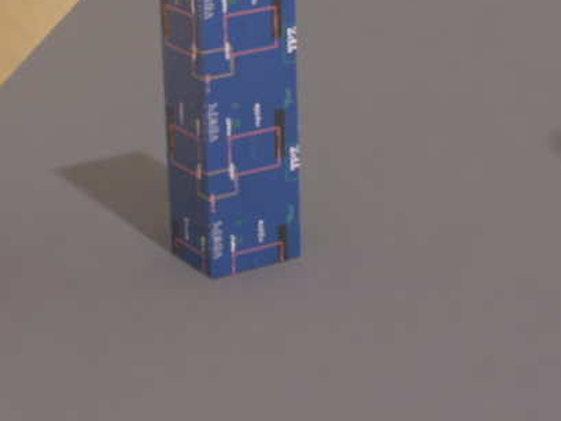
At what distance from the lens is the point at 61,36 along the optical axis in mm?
1186

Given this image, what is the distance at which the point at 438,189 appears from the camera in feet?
2.946

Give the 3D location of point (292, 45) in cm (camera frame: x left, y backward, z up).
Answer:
(-0.5, -78.4, 7.1)

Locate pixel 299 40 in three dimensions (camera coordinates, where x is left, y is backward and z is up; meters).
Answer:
(-0.012, -1.163, 0.108)

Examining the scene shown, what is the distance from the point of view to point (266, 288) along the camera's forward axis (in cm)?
78.7

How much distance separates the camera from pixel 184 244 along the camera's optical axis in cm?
81.4

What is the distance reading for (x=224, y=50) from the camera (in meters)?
0.766

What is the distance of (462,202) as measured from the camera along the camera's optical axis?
0.881m

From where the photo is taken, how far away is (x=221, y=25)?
30.01 inches

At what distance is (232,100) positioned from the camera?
30.55 inches

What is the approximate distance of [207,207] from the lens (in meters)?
0.786
